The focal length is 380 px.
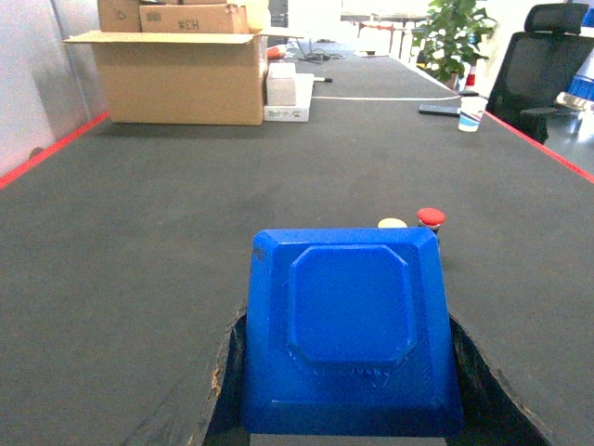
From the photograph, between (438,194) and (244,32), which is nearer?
(438,194)

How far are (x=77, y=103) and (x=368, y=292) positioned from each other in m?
1.315

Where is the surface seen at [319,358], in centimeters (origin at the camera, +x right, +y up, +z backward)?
(0.3, -2.5, -7.5)

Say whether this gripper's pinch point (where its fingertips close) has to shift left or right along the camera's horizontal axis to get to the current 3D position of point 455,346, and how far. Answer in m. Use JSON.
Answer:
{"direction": "right", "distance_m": 0.020}

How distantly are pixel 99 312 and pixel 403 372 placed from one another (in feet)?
1.677

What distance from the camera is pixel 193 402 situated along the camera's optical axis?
65mm

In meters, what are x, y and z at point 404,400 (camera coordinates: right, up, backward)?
(0.019, -0.033, -0.074)

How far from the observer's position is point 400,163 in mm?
923

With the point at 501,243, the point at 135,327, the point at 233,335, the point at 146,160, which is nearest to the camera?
the point at 233,335

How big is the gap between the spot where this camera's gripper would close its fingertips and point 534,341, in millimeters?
456

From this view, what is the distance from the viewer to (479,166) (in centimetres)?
91.5

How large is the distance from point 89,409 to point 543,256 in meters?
0.657

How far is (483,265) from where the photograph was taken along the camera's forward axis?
579 millimetres

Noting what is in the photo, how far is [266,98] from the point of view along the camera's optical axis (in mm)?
1172

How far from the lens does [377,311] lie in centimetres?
7.8

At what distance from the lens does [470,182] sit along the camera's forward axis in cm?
84.1

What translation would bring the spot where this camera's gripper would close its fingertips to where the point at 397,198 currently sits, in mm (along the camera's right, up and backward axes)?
(179, 91, -668)

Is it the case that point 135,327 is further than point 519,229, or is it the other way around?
point 519,229

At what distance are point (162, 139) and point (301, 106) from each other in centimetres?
42.5

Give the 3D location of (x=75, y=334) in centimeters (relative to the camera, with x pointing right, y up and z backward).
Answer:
(-28.3, -12.6, -46.0)

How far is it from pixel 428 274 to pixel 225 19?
111.3 centimetres

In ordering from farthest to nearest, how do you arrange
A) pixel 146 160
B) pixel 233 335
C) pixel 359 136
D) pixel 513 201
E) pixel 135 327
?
pixel 359 136
pixel 146 160
pixel 513 201
pixel 135 327
pixel 233 335

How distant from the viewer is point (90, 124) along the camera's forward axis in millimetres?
1136

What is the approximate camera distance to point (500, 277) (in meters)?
0.555

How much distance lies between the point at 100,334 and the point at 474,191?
732 millimetres

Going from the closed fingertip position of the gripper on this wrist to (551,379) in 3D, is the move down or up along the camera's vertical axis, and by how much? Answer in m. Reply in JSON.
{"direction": "down", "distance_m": 0.139}

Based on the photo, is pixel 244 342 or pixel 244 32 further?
pixel 244 32
